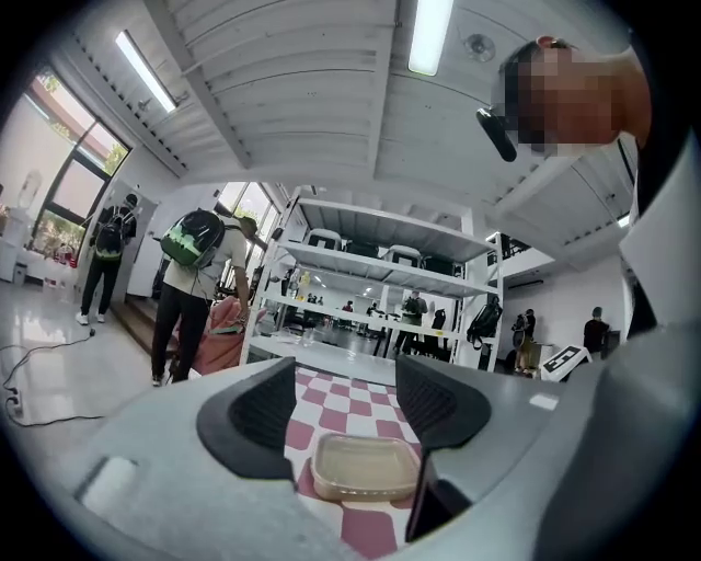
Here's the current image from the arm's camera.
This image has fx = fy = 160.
how far is it the point at (360, 182) to the green backpack at (197, 237)
Use cm. -> 201 centimetres
What's the distance from my viewpoint to the point at (484, 175) in cm? -> 162 centimetres
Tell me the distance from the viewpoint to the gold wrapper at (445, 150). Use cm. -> This image doesn't seem to have a gold wrapper in it.
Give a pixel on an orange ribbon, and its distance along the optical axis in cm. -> I can't tell, because I don't see any orange ribbon.
is there a white shelf rack here -> yes
